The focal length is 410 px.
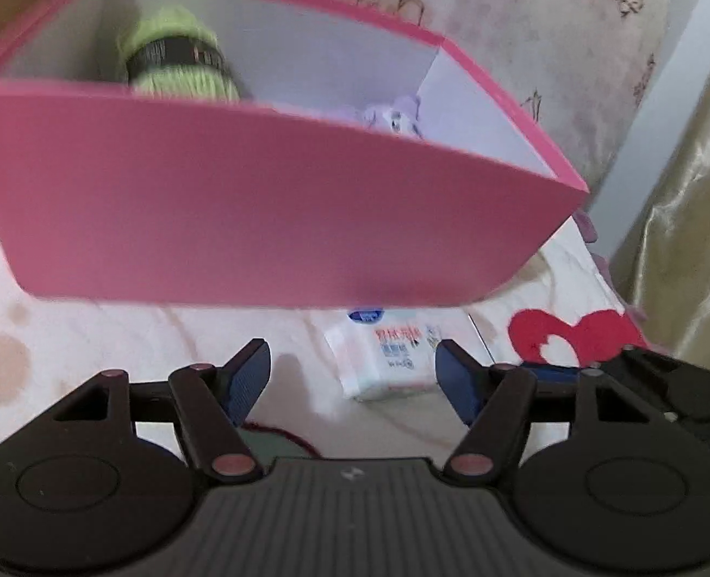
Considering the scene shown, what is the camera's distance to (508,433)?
71mm

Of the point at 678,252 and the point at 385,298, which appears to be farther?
the point at 678,252

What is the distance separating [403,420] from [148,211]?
15.0 centimetres

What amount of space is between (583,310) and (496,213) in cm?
18.4

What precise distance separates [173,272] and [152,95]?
0.275 ft

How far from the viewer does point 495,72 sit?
34.8 cm

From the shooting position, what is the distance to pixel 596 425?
67 mm

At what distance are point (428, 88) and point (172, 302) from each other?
0.281 m

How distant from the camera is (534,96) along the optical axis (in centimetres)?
37.5

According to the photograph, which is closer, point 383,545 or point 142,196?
point 383,545

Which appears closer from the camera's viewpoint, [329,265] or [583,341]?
[329,265]

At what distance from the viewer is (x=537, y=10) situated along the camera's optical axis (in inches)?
12.04

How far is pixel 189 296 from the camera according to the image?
0.589 feet

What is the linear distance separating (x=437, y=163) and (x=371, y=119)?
0.557 feet

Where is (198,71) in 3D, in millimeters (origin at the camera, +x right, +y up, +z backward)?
(-88, 120, -191)

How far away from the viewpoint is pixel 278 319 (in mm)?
204

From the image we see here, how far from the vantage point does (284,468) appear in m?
0.062

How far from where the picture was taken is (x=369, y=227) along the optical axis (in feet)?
0.556

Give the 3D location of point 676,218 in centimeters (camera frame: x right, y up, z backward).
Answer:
(49.8, 9.3, -47.4)

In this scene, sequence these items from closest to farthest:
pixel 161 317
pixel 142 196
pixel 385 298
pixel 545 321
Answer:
pixel 142 196 < pixel 161 317 < pixel 385 298 < pixel 545 321

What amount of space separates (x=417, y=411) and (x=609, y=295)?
260 mm

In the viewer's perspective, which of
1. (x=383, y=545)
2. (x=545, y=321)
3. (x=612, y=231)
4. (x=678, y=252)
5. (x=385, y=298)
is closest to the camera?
(x=383, y=545)

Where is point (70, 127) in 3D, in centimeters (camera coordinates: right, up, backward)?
(-8.6, 4.6, -9.2)
